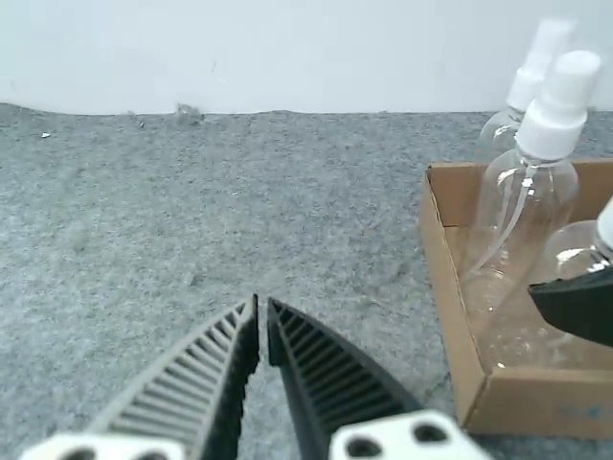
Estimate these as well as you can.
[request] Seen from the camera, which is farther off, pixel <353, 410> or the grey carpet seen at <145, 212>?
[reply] grey carpet seen at <145, 212>
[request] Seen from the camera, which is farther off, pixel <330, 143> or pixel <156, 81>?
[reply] pixel <156, 81>
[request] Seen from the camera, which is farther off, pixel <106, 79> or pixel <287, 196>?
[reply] pixel <106, 79>
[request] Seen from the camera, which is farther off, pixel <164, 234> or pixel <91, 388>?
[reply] pixel <164, 234>
